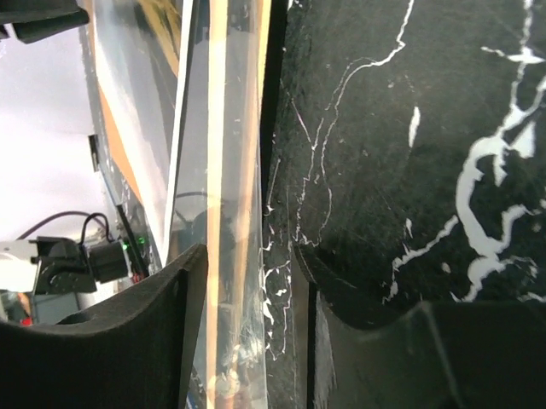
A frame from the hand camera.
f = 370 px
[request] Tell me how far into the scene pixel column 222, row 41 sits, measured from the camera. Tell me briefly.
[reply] In camera coordinates, pixel column 222, row 41 has a depth of 13.4 centimetres.
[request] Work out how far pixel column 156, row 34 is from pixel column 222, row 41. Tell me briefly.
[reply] The straight-line distance between pixel column 156, row 34 and pixel column 222, row 41 is 13.1 centimetres.
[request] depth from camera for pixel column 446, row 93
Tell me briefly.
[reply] From the lens, pixel column 446, row 93 is about 8.7 centimetres away.
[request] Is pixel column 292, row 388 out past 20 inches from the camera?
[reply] No
